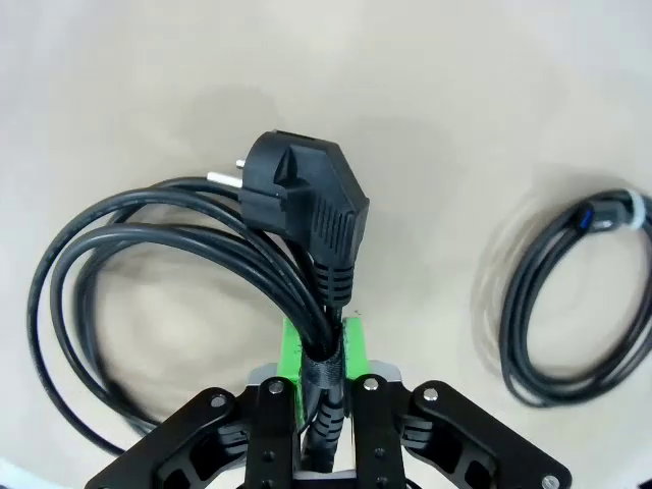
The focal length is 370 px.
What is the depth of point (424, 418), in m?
0.096
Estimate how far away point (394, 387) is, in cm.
11.0
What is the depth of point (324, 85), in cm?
14.6
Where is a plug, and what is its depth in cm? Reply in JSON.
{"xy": [302, 194], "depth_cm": 11.1}
